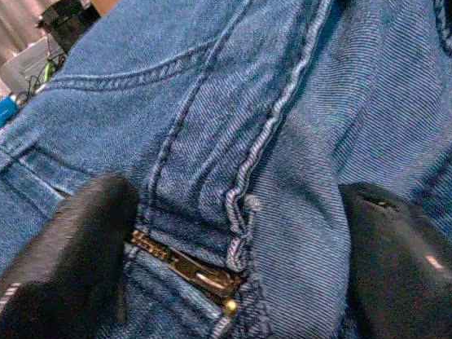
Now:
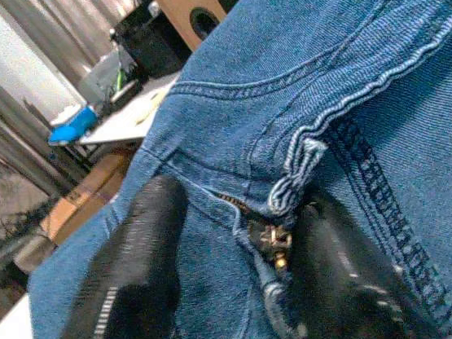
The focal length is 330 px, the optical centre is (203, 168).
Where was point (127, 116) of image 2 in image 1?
hidden
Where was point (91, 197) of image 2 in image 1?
hidden
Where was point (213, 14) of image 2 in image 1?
hidden
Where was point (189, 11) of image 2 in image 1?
hidden
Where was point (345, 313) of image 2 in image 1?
on the gripper
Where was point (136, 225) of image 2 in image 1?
on the gripper
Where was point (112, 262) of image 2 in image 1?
on the gripper
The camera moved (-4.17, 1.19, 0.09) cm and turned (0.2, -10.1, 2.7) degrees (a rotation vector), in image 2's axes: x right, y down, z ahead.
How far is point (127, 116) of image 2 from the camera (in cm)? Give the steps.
Same point in image 1: hidden, so can't triangulate
Depth by eye ≈ 101.2 cm
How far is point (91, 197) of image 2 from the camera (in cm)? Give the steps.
Same point in image 1: hidden, so can't triangulate
Depth by eye ≈ 113.4 cm
